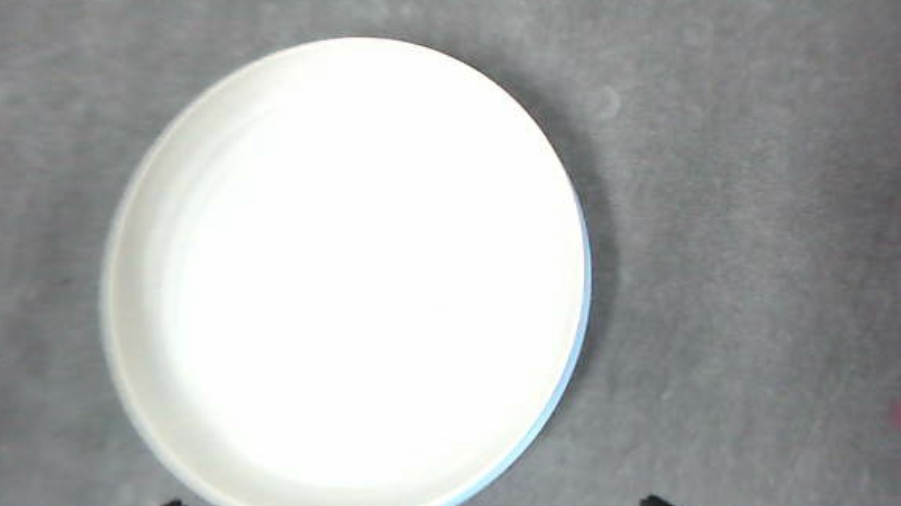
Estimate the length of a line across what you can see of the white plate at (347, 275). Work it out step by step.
Physical size ≈ 21.9 cm
Edge pixels: (103, 287), (589, 287)
Size in the image = 589 − 103 = 486 px
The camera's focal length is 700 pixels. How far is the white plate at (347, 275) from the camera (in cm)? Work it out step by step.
Distance = focal length × physical size ÷ size in the image = 700 × 21.9 ÷ 486 = 31.5 cm
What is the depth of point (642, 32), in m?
0.313
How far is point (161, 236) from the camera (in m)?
0.345
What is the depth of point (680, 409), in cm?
27.7
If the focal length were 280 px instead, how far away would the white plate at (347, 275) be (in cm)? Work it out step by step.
Distance = focal length × physical size ÷ size in the image = 280 × 21.9 ÷ 486 = 12.6 cm
